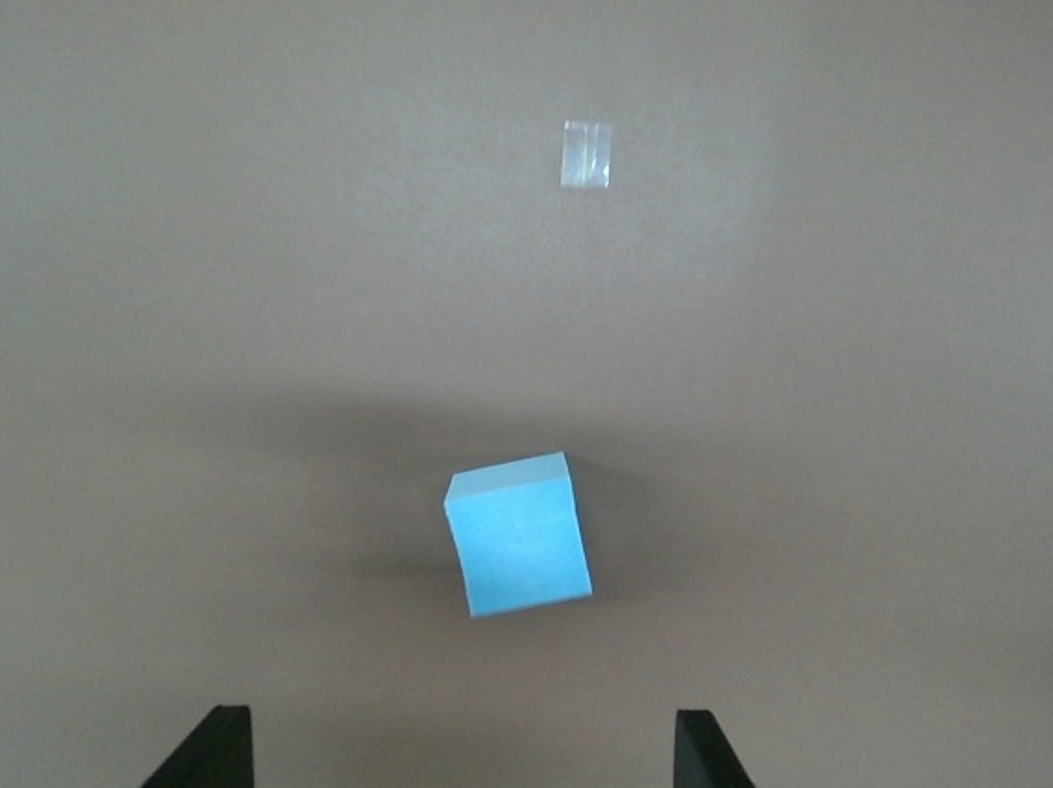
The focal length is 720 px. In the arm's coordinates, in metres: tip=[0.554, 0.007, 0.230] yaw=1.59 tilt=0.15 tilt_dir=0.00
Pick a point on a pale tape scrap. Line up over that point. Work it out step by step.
Pale tape scrap: at (587, 154)
Spot straight below the gripper: (489, 492)
Error right in the image ≈ 0.052 m
Error up in the image ≈ 0.157 m
Image right, in the arm's axes = (cos(yaw), sin(yaw)) = (cos(1.59), sin(1.59)) = (-0.019, 1.000)
Image up, in the arm's axes = (-sin(yaw), cos(yaw)) = (-1.000, -0.019)
Move = error right * image right + error up * image up = 0.052 * (-0.019, 1.000) + 0.157 * (-1.000, -0.019) = (-0.158, 0.049) m
Target = tip + move = (0.554, 0.007) + (-0.158, 0.049) = (0.396, 0.056) m
Distance to move = sqrt((-0.158)^2 + 0.049^2) = 0.165 m
Lined up to begin with (within 0.02 m)? 0.165 >= 0.02, so no
